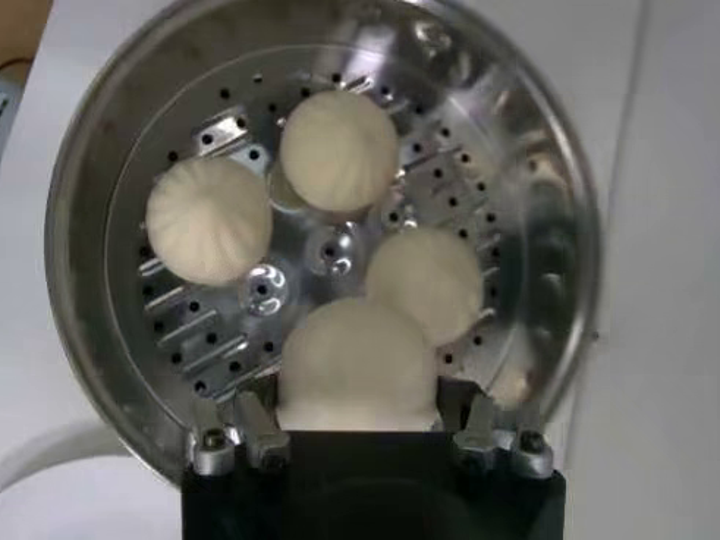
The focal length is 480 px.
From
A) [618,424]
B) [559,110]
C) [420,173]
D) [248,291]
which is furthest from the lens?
[618,424]

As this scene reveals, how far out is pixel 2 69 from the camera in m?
1.038

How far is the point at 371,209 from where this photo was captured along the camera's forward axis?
31.9cm

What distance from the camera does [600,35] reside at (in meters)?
0.552

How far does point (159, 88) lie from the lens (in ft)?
0.916

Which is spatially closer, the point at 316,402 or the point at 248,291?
the point at 316,402

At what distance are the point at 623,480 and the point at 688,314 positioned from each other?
0.613 ft

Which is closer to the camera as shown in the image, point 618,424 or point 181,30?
point 181,30

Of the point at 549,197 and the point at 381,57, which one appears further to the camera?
the point at 381,57

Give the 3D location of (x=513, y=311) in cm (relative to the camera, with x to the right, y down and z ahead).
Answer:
(10.1, 2.8, 32.2)

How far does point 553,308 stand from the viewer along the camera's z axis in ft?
0.940

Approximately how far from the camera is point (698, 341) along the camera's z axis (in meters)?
0.524

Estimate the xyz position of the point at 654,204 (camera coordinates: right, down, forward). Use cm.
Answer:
(31.8, -7.1, 53.5)

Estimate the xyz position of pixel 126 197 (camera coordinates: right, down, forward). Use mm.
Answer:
(-146, -45, 292)

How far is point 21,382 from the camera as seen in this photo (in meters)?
0.404

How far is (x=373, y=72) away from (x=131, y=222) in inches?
7.45

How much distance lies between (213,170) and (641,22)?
0.552 metres

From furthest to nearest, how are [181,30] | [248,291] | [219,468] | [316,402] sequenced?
[248,291] → [181,30] → [316,402] → [219,468]

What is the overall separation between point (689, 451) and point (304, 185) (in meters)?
0.488

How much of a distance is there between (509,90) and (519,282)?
0.396ft

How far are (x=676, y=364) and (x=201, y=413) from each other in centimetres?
52.5

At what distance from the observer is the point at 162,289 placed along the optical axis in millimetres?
295

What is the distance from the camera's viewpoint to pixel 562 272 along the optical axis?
11.25 inches
